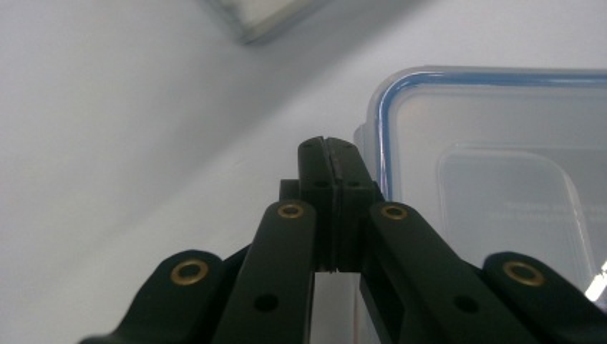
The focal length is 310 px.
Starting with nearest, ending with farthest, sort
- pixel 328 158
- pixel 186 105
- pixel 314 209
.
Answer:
pixel 314 209 < pixel 328 158 < pixel 186 105

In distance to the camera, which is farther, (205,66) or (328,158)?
(205,66)

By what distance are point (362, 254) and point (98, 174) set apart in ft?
0.492

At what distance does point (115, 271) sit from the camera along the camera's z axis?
0.150 meters

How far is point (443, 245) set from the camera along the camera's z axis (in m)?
0.067

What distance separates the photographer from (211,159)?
16.5cm

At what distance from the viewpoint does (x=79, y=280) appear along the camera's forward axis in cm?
14.9

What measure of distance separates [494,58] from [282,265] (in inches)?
7.33

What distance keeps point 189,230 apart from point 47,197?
7.9cm

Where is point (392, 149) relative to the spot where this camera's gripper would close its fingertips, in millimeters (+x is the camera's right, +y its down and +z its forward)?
(37, -14, 52)

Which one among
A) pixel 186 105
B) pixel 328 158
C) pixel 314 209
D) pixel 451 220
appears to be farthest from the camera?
pixel 186 105

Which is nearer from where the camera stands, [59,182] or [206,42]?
[59,182]

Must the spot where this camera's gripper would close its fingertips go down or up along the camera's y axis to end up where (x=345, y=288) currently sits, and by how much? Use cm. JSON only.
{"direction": "down", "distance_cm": 5.1}

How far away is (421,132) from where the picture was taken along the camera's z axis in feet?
0.549

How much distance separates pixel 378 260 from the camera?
74mm

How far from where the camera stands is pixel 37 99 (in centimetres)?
17.6

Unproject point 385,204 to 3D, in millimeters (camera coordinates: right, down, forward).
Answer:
(22, 9, 84)

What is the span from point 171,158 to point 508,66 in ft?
0.648

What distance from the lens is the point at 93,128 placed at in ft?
0.561

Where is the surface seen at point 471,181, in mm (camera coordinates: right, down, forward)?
(87, 5, 161)

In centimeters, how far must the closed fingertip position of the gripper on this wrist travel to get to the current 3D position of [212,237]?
7.6

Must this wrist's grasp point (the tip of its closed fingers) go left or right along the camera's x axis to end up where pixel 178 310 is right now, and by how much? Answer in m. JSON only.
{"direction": "left", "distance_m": 0.031}

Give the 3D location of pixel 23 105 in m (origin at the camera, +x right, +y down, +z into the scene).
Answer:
(-0.159, -0.038, 0.175)

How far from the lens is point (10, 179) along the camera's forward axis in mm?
164

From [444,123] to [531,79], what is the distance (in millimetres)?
58

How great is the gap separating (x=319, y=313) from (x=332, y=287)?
1.3cm
